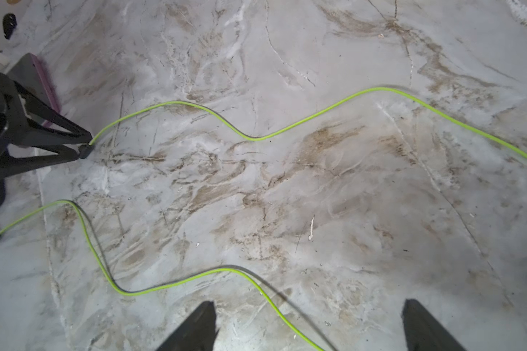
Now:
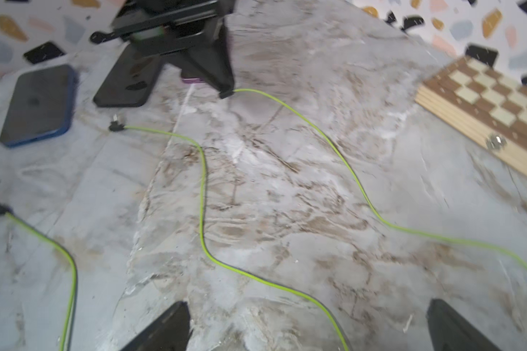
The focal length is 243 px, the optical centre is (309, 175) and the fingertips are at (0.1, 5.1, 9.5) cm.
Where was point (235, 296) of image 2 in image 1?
[162, 310]
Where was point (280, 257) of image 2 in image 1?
[183, 251]
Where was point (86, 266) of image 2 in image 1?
out of view
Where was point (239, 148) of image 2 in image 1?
[105, 175]
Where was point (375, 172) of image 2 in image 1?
[234, 102]
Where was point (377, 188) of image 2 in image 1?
[242, 117]
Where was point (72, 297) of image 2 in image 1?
out of view
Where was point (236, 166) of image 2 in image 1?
[110, 195]
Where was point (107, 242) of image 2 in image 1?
[44, 341]
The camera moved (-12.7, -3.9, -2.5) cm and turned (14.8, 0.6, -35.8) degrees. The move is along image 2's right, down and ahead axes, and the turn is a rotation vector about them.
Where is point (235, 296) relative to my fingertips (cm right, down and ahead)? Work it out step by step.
In image 1: (162, 310)
Lens distortion: small
Without the rotation = (162, 310) rotated by (-14.8, -0.6, 35.8) degrees = (59, 264)
Parallax in x = 59 - 235 = -176 px
Pixels from centre = 59 - 309 = -250 px
Depth = (focal length * move right - pixels from centre * move ahead) / parallax = (243 * (-12.7) - (-250) * (-2.5)) / (-176) = (-3086.1 - 625) / (-176) = -3711.1 / (-176) = 21.1 cm
Right of the camera ~ -6.4 cm
Down from the camera ~ 9.8 cm
Offset = (right, down, depth) - fingertips = (-6.4, 9.8, 21.1) - (0.1, 5.1, 9.5) = (-6.5, 4.7, 11.6) cm
Between the fingers? no
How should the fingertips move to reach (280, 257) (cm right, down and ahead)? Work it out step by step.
In image 1: (183, 251)
Lens distortion: small
Without the rotation = (183, 251) rotated by (-14.8, -0.6, 35.8) degrees = (128, 222)
Parallax in x = 128 - 280 = -152 px
Pixels from centre = 128 - 309 = -181 px
Depth = (focal length * move right - pixels from centre * move ahead) / parallax = (243 * (-12.7) - (-181) * (-2.5)) / (-152) = (-3086.1 - 452.5) / (-152) = -3538.6 / (-152) = 23.3 cm
Right of the camera ~ -2.8 cm
Down from the camera ~ 7.4 cm
Offset = (right, down, depth) - fingertips = (-2.8, 7.4, 23.3) - (0.1, 5.1, 9.5) = (-2.9, 2.3, 13.8) cm
Between the fingers? no
